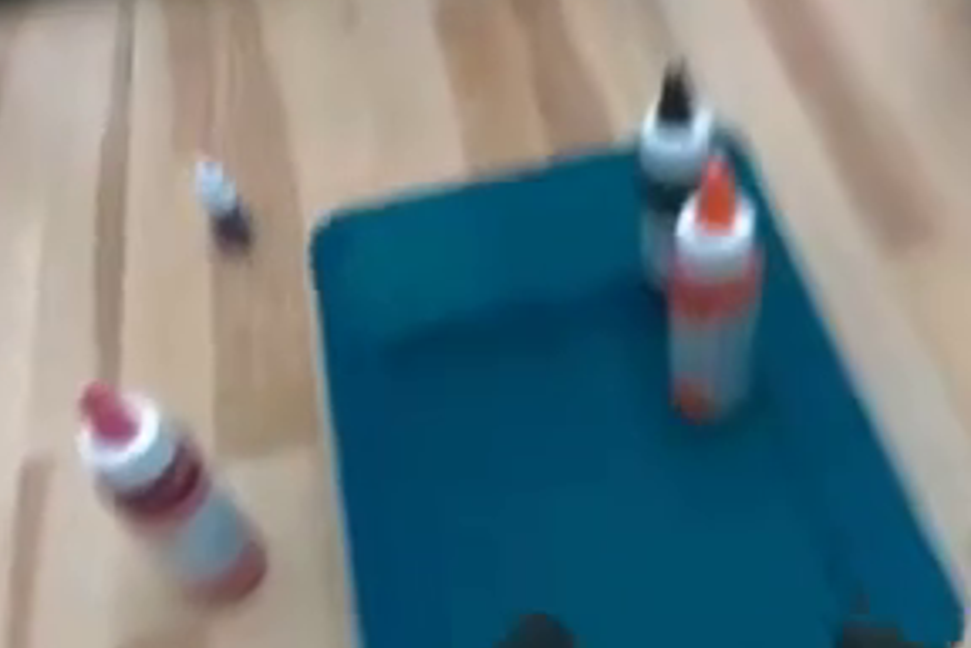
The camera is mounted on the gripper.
A grasp on the bottle seen at [139, 453] requires a jaw opening of about 3.2 cm.
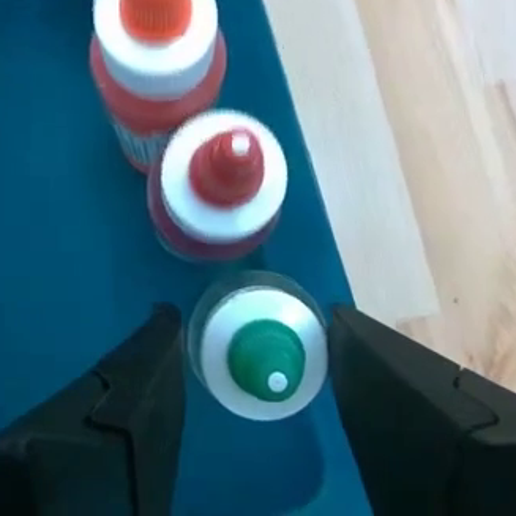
A grasp on the white cap seen at [218, 224] requires a jaw opening of about 2.6 cm.
